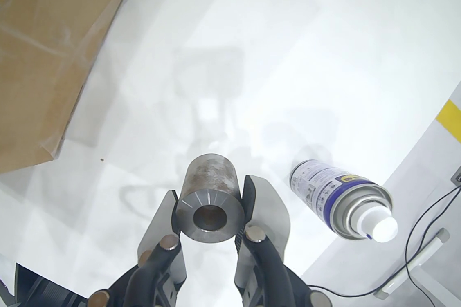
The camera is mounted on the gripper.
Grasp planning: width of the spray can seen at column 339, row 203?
About 4.7cm.

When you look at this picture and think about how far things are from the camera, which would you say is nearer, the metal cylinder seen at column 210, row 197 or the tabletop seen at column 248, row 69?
The metal cylinder.

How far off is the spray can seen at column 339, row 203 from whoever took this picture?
About 13.9cm.

